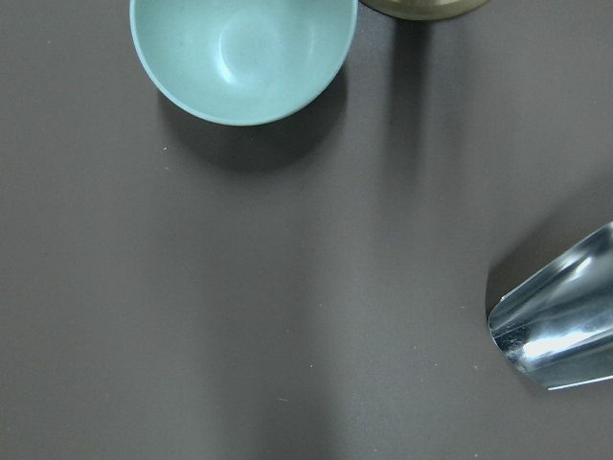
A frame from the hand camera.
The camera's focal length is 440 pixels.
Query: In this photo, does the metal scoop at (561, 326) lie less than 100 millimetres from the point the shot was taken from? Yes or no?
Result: No
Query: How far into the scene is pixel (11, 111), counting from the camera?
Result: Approx. 332 millimetres
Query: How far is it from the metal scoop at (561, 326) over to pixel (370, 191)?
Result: Approx. 156 millimetres
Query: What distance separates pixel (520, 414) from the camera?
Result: Approx. 311 millimetres
